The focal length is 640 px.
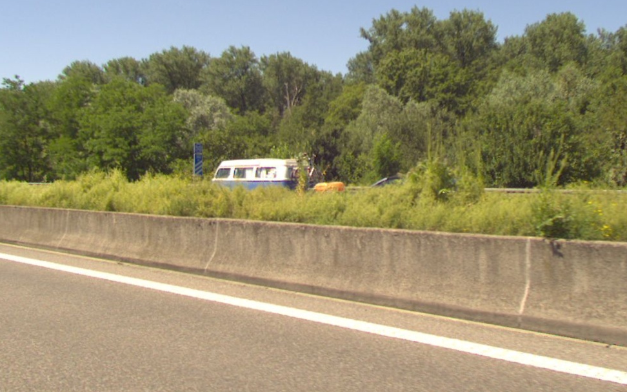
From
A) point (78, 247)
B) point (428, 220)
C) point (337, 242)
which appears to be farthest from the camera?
point (78, 247)

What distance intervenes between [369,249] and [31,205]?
9.94 metres

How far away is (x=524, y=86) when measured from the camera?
64.3m

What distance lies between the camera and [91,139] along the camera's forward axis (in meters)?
58.1

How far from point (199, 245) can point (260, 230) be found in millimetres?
1432

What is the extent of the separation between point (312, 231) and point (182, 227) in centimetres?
287

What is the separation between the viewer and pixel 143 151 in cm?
5565

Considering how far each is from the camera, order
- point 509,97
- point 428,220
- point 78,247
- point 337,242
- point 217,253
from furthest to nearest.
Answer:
point 509,97 → point 78,247 → point 217,253 → point 337,242 → point 428,220

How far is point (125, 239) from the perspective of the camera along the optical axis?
1171 centimetres

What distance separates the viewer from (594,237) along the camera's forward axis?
629 centimetres

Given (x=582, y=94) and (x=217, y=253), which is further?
(x=582, y=94)

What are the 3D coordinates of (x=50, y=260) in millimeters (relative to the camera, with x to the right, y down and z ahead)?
(-4693, 1122, 11585)

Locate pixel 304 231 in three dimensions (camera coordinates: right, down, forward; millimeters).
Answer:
(-123, 456, 8725)

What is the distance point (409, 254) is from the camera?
24.8 ft

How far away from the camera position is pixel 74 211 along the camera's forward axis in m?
13.1

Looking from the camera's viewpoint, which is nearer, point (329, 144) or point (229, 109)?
point (329, 144)

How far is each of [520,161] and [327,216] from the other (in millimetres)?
22341

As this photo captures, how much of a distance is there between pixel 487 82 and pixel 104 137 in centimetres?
4586

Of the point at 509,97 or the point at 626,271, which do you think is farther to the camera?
the point at 509,97

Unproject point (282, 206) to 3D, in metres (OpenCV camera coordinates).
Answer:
(-0.55, 0.18, 11.39)

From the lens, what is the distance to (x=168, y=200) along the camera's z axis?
37.0 ft

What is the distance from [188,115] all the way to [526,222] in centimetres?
5452

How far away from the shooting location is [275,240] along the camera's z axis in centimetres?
911
